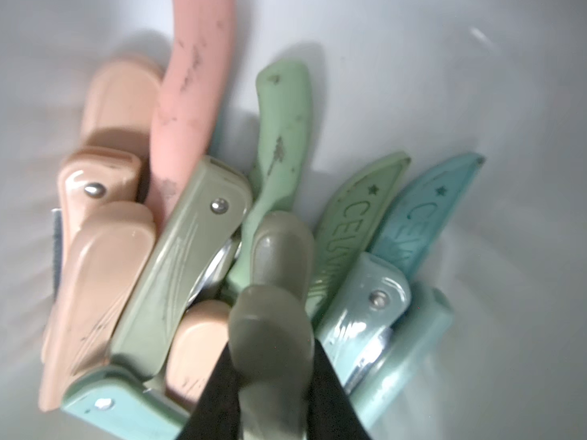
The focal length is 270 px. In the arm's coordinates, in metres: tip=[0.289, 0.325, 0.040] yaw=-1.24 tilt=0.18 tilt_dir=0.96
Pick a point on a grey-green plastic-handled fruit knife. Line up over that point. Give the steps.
Grey-green plastic-handled fruit knife: pixel (276, 290)
Spot straight below the gripper: (278, 355)
Error right in the image ≈ -0.001 m
Error up in the image ≈ 0.029 m
Image right, in the arm's axes = (cos(yaw), sin(yaw)) = (cos(-1.24), sin(-1.24)) = (0.325, -0.946)
Image up, in the arm's axes = (-sin(yaw), cos(yaw)) = (0.946, 0.325)
Move = error right × image right + error up × image up = -0.001 × (0.325, -0.946) + 0.029 × (0.946, 0.325) = (0.027, 0.010) m
Goal = tip + move = (0.289, 0.325) + (0.027, 0.010) = (0.316, 0.335) m
Length of the move = √(0.027² + 0.010²) = 0.029 m
Lined up already (within 0.02 m)? 0.029 ≥ 0.02, so no
